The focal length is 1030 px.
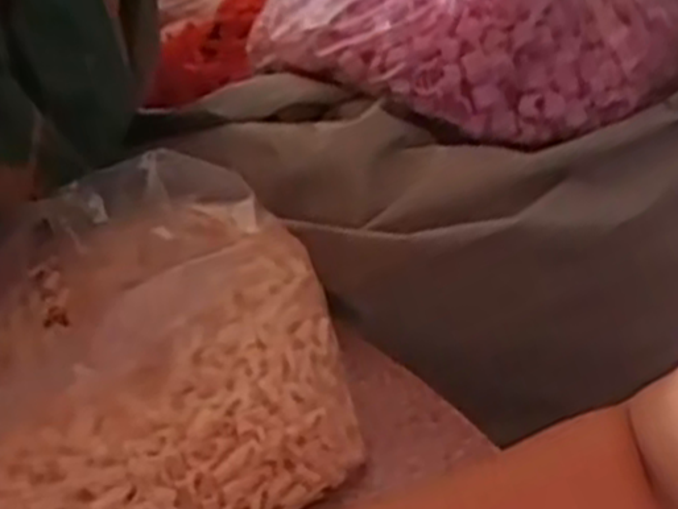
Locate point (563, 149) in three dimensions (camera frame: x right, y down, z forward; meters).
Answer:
(0.139, -0.065, 0.636)

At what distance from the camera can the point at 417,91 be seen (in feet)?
2.041

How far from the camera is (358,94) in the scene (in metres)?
0.661

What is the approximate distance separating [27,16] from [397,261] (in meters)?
0.243

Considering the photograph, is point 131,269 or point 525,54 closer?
point 131,269

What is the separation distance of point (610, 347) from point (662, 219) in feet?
0.315

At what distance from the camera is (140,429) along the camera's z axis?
1.503 feet

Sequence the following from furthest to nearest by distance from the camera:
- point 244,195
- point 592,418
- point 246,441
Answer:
point 244,195, point 246,441, point 592,418

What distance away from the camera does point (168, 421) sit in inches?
17.87

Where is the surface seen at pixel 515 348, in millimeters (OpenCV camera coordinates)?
(115, 61, 666)

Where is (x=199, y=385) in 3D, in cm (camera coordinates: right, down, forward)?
(-6.1, 5.8, 45.6)

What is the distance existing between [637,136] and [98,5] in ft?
1.116

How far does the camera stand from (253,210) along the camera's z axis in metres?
0.529

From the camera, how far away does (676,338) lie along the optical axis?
736 millimetres

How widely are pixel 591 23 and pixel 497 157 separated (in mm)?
114

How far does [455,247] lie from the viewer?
598 mm

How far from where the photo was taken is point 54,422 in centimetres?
45.9

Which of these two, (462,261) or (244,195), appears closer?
(244,195)

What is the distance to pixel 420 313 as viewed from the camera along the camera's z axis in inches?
24.47

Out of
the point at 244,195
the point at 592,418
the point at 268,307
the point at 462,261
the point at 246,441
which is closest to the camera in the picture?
the point at 592,418

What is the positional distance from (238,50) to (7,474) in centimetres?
45.3

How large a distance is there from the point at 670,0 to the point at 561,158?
15.5cm

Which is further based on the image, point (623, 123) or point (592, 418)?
point (623, 123)
